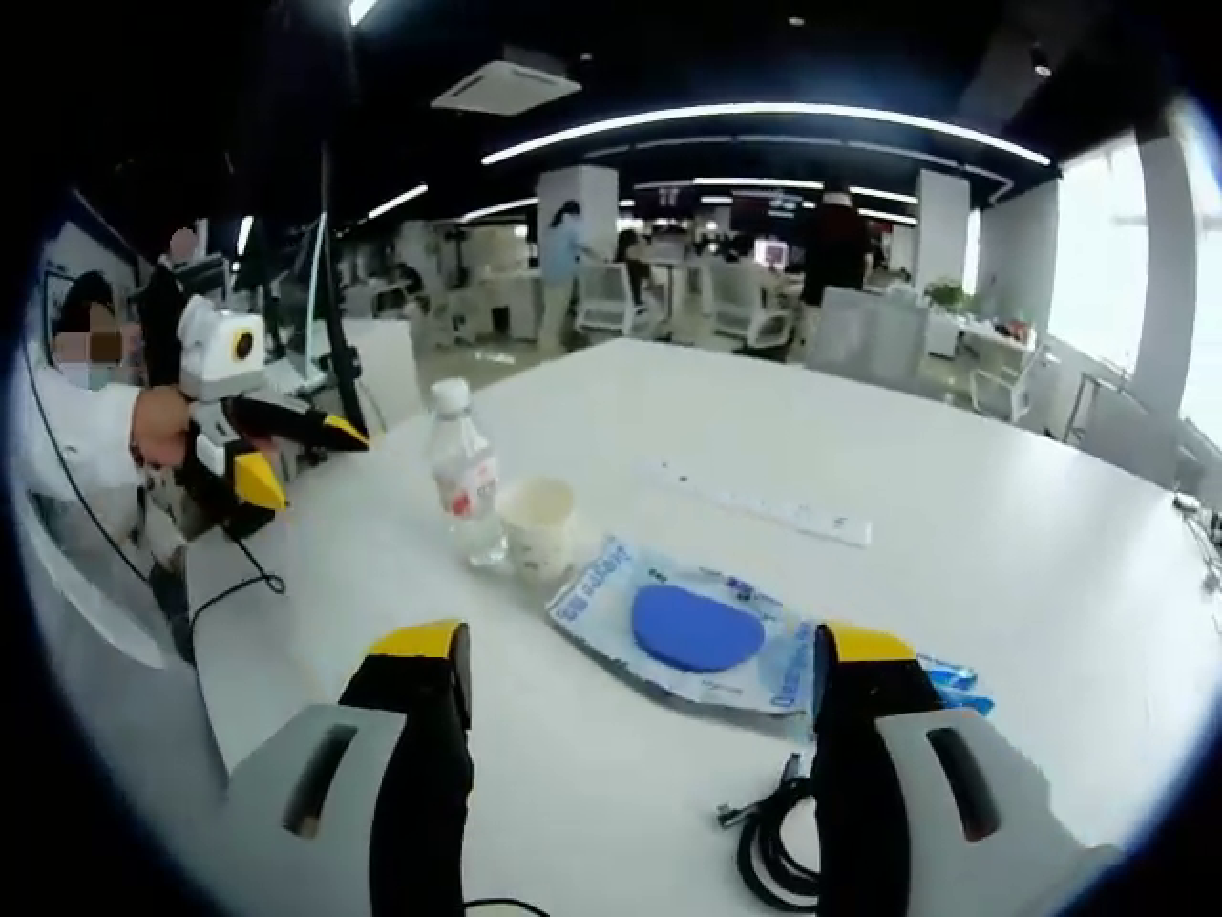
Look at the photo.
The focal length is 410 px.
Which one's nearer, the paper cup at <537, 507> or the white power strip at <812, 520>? The paper cup.
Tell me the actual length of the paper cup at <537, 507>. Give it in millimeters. 91 millimeters.
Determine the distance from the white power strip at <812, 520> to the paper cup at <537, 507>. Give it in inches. 11.6 inches.
